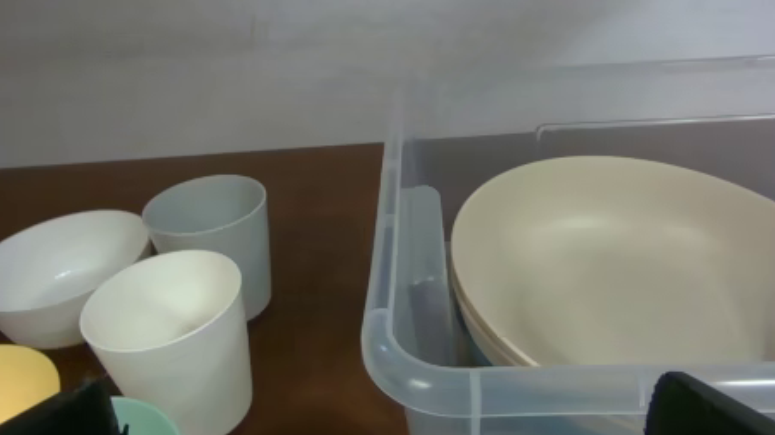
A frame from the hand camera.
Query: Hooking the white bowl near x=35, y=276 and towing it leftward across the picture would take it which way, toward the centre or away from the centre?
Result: away from the centre
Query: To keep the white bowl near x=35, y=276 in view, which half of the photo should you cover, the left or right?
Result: right
